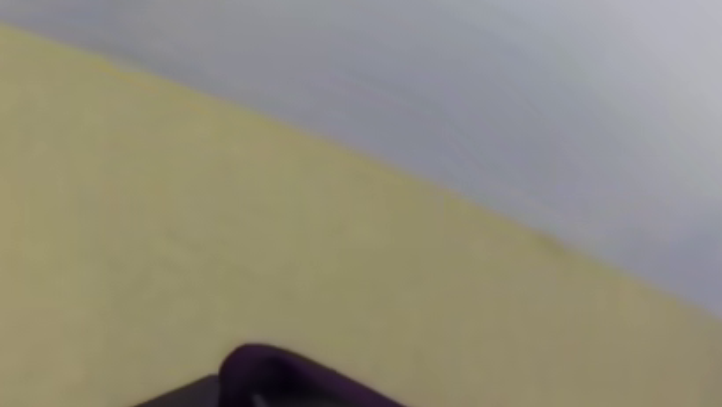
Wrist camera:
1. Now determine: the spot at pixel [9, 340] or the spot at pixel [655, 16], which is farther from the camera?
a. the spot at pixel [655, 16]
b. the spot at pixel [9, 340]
a
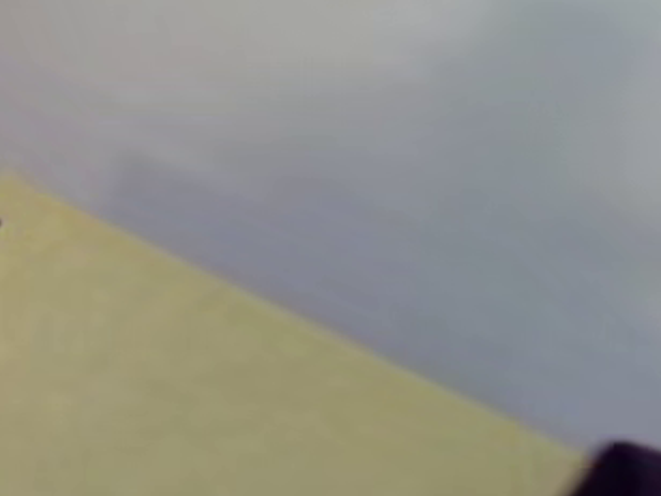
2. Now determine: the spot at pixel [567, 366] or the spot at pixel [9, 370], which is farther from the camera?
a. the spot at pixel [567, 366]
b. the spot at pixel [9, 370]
a
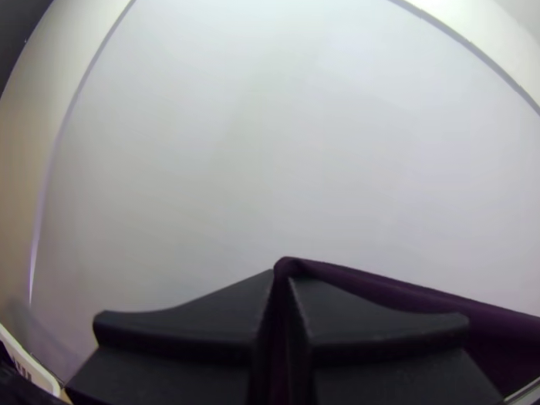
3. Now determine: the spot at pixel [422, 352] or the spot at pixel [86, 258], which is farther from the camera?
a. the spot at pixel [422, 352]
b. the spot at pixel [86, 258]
b
